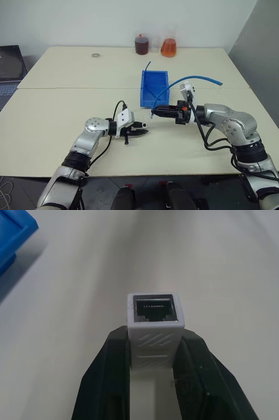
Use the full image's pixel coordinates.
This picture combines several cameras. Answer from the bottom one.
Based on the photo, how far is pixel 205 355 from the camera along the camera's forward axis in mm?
72

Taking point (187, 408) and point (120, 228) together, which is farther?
point (120, 228)

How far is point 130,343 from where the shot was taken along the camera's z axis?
8.3cm

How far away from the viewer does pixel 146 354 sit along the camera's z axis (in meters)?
0.088

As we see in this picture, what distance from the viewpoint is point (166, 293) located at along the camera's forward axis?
0.279 feet

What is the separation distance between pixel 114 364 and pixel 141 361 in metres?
0.024

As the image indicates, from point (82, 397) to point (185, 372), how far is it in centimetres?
3.6

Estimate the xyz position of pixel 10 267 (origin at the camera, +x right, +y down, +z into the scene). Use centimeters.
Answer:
(-10.6, -3.9, 16.5)

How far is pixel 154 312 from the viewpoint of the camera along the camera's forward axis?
81 mm

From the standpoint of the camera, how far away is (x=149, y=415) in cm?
9.0

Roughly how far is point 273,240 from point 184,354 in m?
0.168

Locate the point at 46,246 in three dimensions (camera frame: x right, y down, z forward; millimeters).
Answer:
(-82, -61, 180)

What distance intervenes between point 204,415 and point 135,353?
0.035m

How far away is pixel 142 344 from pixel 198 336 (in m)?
0.022

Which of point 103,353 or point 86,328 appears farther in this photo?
point 86,328

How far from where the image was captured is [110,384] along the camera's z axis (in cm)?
6.3

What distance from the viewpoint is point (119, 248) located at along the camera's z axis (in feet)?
0.586

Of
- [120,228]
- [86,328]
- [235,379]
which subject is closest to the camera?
[235,379]

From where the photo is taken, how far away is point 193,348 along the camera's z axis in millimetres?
75

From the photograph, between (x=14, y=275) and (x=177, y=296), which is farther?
(x=14, y=275)

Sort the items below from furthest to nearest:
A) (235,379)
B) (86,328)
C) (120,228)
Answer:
(120,228), (86,328), (235,379)

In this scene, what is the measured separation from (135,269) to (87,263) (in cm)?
4.0

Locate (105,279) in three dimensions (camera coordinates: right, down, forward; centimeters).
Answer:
(-2.6, -2.6, 15.4)
